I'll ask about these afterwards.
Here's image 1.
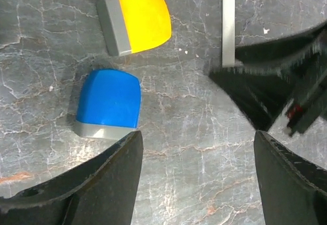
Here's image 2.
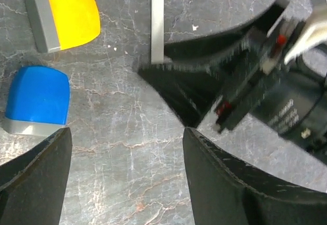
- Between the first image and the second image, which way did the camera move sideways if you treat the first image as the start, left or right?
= right
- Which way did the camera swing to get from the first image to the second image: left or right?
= right
